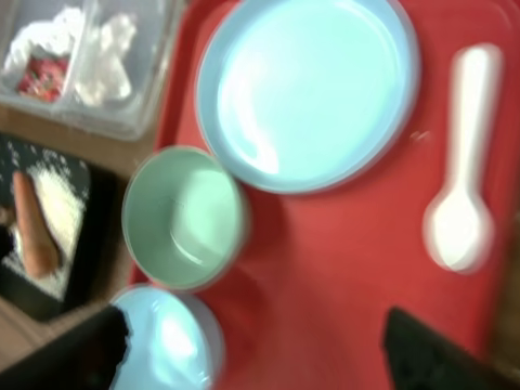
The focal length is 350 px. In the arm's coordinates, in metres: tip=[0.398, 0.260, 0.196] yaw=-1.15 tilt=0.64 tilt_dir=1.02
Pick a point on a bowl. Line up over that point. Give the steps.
Bowl: pixel (183, 209)
Going straight down, the gripper lands at: (353, 259)
Offset right in the image ≈ -0.161 m
Offset up in the image ≈ 0.041 m
Image right, in the arm's axes = (cos(yaw), sin(yaw)) = (cos(-1.15), sin(-1.15)) = (0.408, -0.913)
Image up, in the arm's axes = (-sin(yaw), cos(yaw)) = (0.913, 0.408)
Move = offset right × image right + offset up × image up = -0.161 × (0.408, -0.913) + 0.041 × (0.913, 0.408) = (-0.028, 0.164) m
New position = tip + move = (0.398, 0.260) + (-0.028, 0.164) = (0.370, 0.424) m
Length of the move = √((-0.028)² + 0.164²) = 0.166 m
Lined up already (within 0.02 m)? 0.166 ≥ 0.02, so no
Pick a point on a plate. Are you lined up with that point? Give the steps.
Plate: pixel (308, 80)
Going straight down, the gripper lands at: (353, 259)
Offset right in the image ≈ -0.035 m
Offset up in the image ≈ 0.152 m
Image right, in the arm's axes = (cos(yaw), sin(yaw)) = (cos(-1.15), sin(-1.15)) = (0.408, -0.913)
Image up, in the arm's axes = (-sin(yaw), cos(yaw)) = (0.913, 0.408)
Move = offset right × image right + offset up × image up = -0.035 × (0.408, -0.913) + 0.152 × (0.913, 0.408) = (0.124, 0.094) m
New position = tip + move = (0.398, 0.260) + (0.124, 0.094) = (0.522, 0.354) m
Length of the move = √(0.124² + 0.094²) = 0.156 m
Lined up (within 0.02 m)? 0.156 ≥ 0.02, so no
